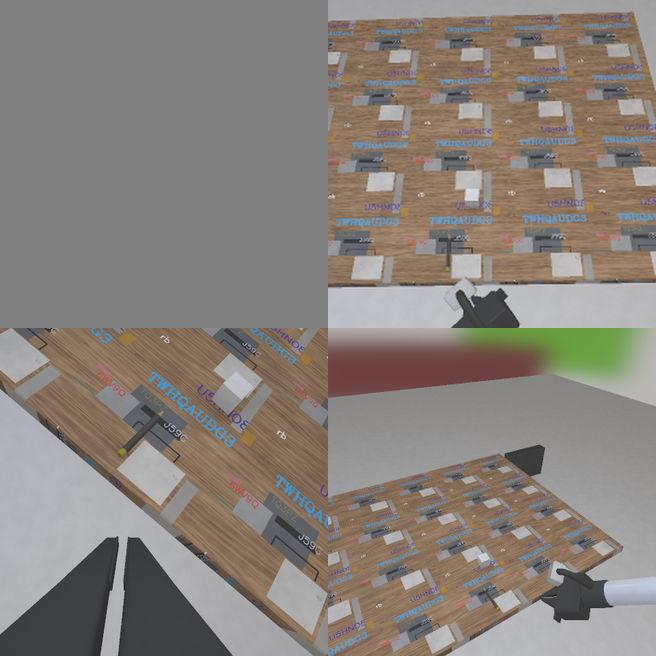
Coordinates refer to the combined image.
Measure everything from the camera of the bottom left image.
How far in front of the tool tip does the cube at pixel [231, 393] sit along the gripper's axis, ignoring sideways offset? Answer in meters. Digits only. 0.240
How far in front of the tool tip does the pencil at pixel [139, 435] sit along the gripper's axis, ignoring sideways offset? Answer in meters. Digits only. 0.191
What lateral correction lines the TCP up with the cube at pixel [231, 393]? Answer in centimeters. 11.9 right
